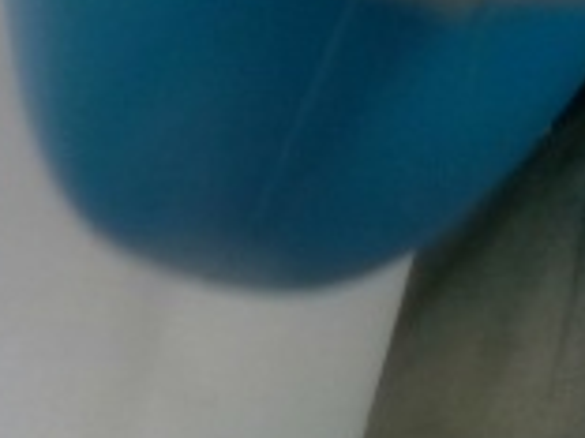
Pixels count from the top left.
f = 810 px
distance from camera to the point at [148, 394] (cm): 29
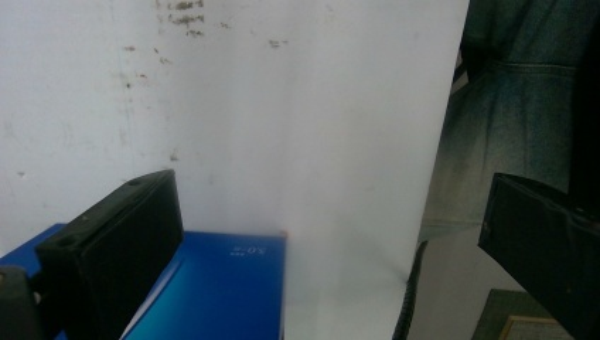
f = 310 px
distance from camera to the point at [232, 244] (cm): 30
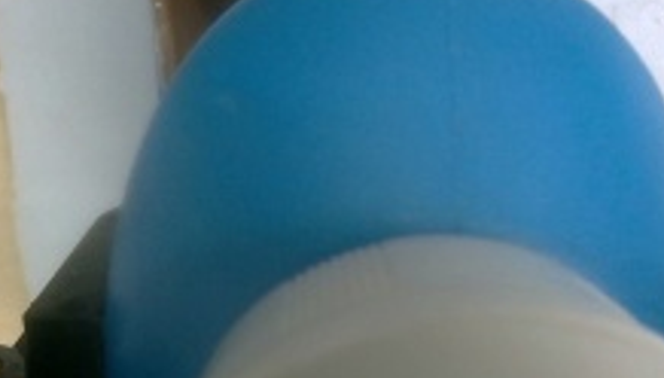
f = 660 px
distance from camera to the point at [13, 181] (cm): 40
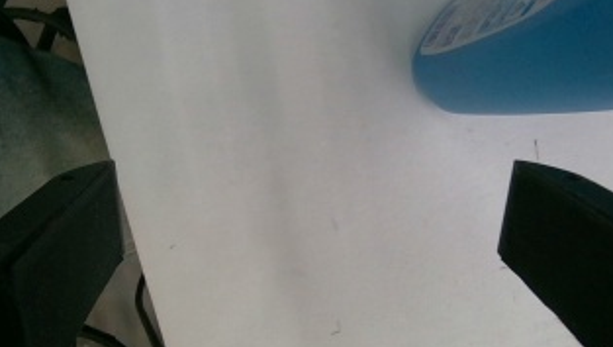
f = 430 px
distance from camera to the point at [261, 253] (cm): 25
